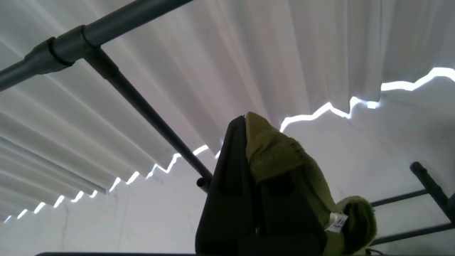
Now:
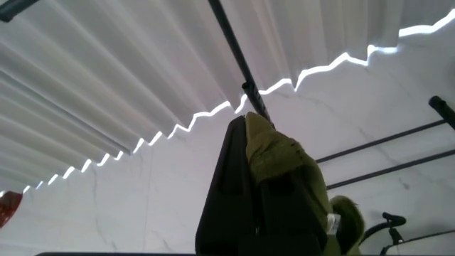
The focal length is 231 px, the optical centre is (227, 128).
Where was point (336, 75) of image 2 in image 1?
[319, 127]
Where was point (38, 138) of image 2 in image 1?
[5, 176]
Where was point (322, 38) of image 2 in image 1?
[304, 90]
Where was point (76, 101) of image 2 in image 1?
[46, 143]
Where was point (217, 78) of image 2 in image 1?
[196, 125]
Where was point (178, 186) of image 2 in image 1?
[150, 236]
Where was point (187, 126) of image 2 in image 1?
[165, 168]
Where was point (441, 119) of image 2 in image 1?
[423, 188]
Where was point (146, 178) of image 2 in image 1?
[119, 222]
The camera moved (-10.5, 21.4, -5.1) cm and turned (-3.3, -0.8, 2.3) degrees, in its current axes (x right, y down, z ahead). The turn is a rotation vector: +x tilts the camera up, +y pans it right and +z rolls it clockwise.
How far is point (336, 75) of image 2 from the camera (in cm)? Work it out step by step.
Same point in image 1: (319, 127)
Lens distortion: small
Corrected for the turn = (319, 127) rotated by (3.3, 0.8, -2.3) degrees = (323, 110)
Disparity in y = 110 − 75 = 35 px
Pixels from centre = 110 − 128 = -18 px
Depth = (focal length × move down − pixels from centre × move ahead) / disparity = (231 × 21.4 − (-18) × (-5.1)) / 35 = (4943.4 − 91.8) / 35 = 4851.6 / 35 = 138.6 cm
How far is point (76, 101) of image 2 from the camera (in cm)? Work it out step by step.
Same point in image 1: (46, 143)
Lens distortion: small
Corrected for the turn = (46, 143) rotated by (3.3, 0.8, -2.3) degrees = (52, 137)
Disparity in y = 137 − 101 = 36 px
Pixels from centre = 137 − 128 = 9 px
Depth = (focal length × move down − pixels from centre × move ahead) / disparity = (231 × 21.4 − 9 × (-5.1)) / 36 = (4943.4 − (-45.9)) / 36 = 4989.3 / 36 = 138.6 cm
